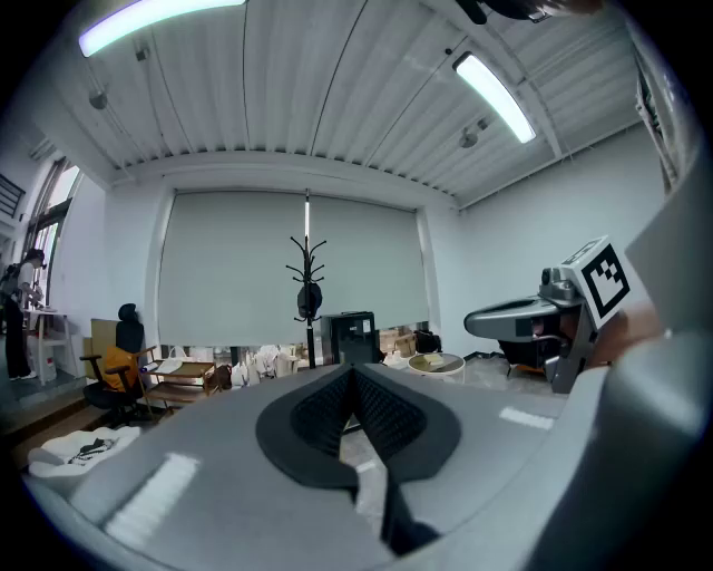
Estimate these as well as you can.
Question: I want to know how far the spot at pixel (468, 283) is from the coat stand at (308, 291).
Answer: 2.73 meters.

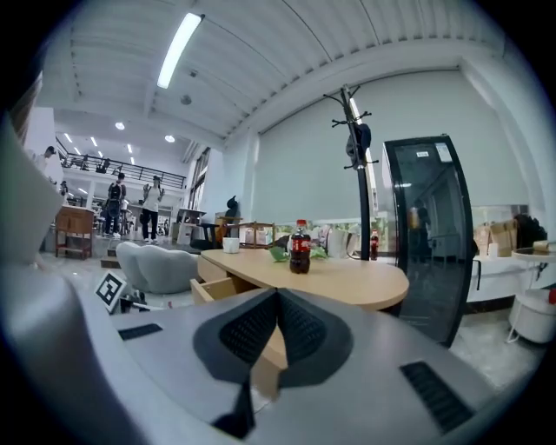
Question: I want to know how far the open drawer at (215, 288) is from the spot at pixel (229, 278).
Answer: 0.06 meters.

